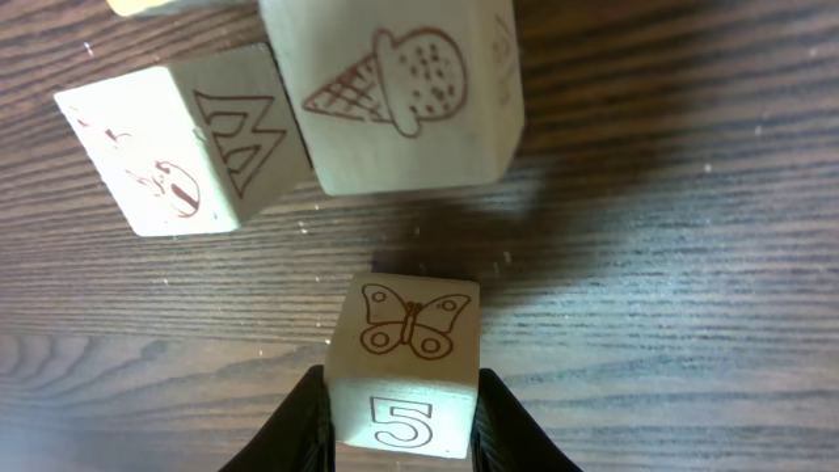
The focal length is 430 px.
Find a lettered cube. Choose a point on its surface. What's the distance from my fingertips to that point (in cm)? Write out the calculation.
Where the fingertips would meet: pixel (414, 390), depth ≈ 9.5 cm
Lettered cube: pixel (403, 358), depth ≈ 8.5 cm
Ahead = object depth - fingertip depth = 8.5 - 9.5 = -1.0 cm
Right of the fingertips ≈ -0.2 cm
Down from the fingertips ≈ -1.0 cm
Distance = √(ahead² + right² + down²) = √((-1.0)² + (-0.2)² + (-1.0)²) = 1.4 cm
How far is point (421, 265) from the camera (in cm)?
11.0
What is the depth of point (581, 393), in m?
0.115
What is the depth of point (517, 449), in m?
0.062
